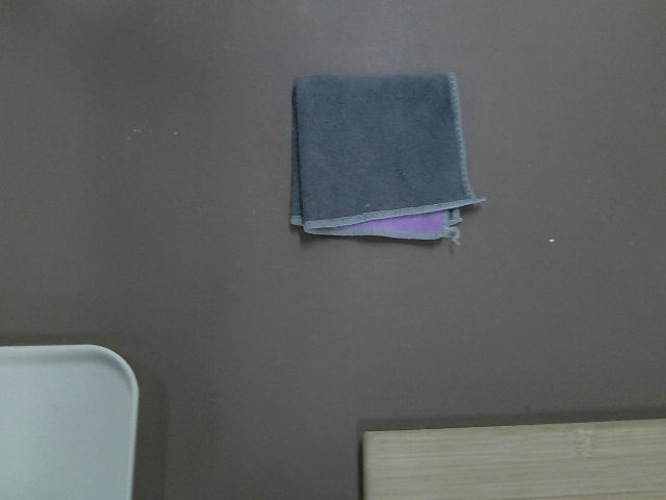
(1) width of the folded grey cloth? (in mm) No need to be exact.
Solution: The folded grey cloth: about 129 mm.
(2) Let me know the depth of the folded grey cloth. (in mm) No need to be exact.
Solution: Around 353 mm.
